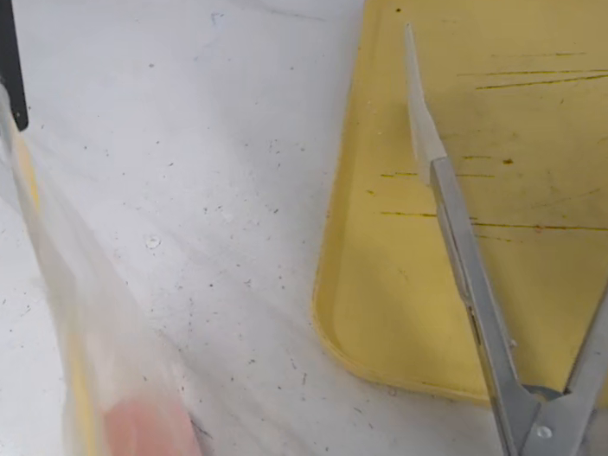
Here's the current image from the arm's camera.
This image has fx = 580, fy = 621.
Query: does pixel (189,90) sit further than 30 cm away from the lens
Reply YES or NO.
Result: YES
Query: What's the camera's distance to pixel (45,353)?
Result: 29.7 cm
Query: For this image, determine the depth of pixel (18,271).
Result: 33.1 cm
